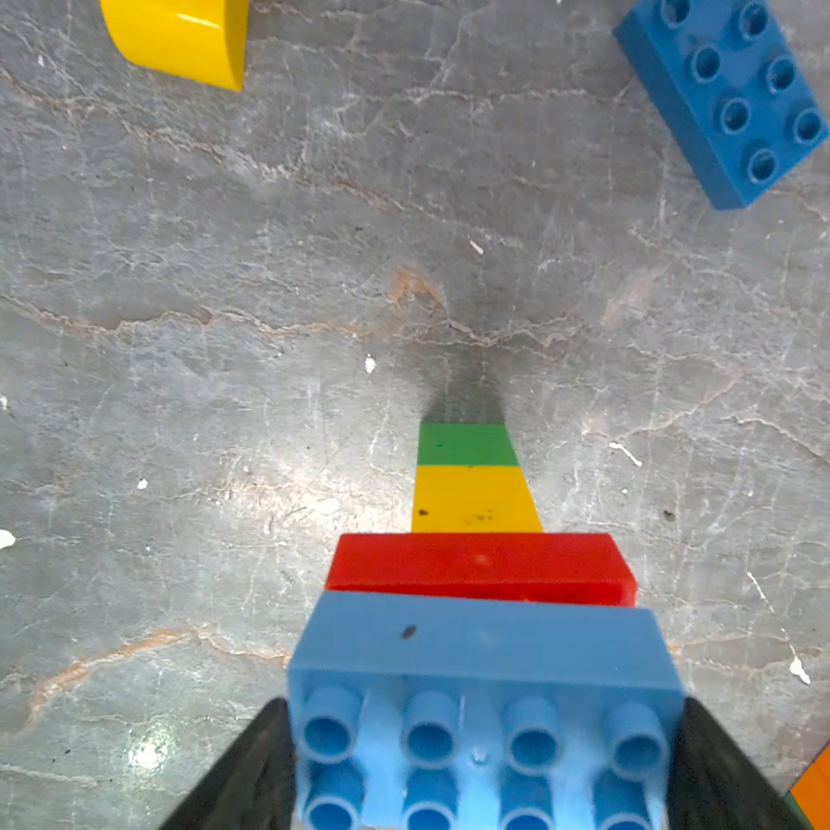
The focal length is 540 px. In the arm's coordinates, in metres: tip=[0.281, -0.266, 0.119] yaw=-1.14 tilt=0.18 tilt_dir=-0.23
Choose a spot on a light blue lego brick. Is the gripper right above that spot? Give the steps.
Light blue lego brick: pixel (479, 640)
Going straight down, the gripper lands at: (482, 717)
Gap right in the image ≈ -0.001 m
Gap up in the image ≈ 0.016 m
Image right, in the arm's axes = (cos(yaw), sin(yaw)) = (cos(-1.14), sin(-1.14)) = (0.418, -0.909)
Image up, in the arm's axes = (-sin(yaw), cos(yaw)) = (0.909, 0.418)
Move = gap right · image right + gap up · image up = -0.001 · (0.418, -0.909) + 0.016 · (0.909, 0.418) = (0.014, 0.008) m
Target = tip + move = (0.281, -0.266) + (0.014, 0.008) = (0.295, -0.258) m
Distance to move = √(0.014² + 0.008²) = 0.016 m
Lined up (within 0.02 m)? 0.016 < 0.02, so yes
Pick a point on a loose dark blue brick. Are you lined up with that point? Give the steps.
Loose dark blue brick: pixel (721, 68)
Going straight down, the gripper lands at: (482, 717)
Gap right in the image ≈ 0.079 m
Gap up in the image ≈ 0.117 m
Image right, in the arm's axes = (cos(yaw), sin(yaw)) = (cos(-1.14), sin(-1.14)) = (0.418, -0.909)
Image up, in the arm's axes = (-sin(yaw), cos(yaw)) = (0.909, 0.418)
Move = gap right · image right + gap up · image up = 0.079 · (0.418, -0.909) + 0.117 · (0.909, 0.418) = (0.139, -0.023) m
Target = tip + move = (0.281, -0.266) + (0.139, -0.023) = (0.420, -0.289) m
Distance to move = √(0.139² + (-0.023)²) = 0.141 m
Lined up (within 0.02 m)? 0.141 ≥ 0.02, so no
